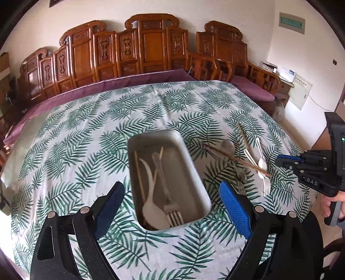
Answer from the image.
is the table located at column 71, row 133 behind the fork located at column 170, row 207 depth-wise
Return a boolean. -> True
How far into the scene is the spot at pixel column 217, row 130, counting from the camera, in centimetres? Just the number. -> 40.5
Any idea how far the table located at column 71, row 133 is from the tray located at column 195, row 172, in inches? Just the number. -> 17.1
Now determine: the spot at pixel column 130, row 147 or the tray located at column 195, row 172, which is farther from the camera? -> spot at pixel column 130, row 147
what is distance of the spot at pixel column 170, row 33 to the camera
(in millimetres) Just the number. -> 935
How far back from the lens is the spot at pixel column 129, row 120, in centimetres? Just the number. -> 42.1
